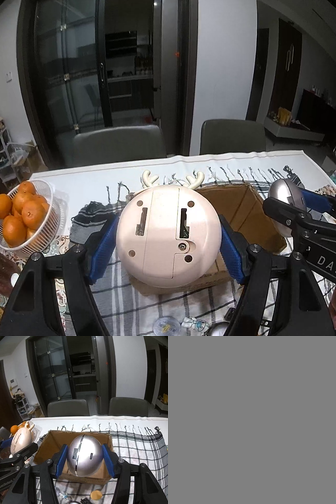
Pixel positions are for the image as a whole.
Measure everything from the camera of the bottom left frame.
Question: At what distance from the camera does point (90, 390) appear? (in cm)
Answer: 316.2cm

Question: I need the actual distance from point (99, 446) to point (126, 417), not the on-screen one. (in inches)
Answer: 20.7in

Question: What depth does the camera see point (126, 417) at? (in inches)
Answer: 21.2in

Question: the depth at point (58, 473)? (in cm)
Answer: 6.4cm

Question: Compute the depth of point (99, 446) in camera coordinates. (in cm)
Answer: 10.7cm

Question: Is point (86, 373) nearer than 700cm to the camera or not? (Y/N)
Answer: Y

